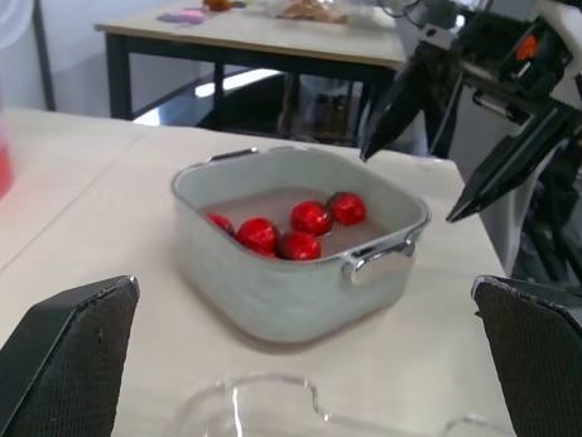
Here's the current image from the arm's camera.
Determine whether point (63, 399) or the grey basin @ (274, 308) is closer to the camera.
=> Point (63, 399).
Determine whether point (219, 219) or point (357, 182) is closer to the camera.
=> Point (219, 219).
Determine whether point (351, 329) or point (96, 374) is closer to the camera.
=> Point (96, 374).
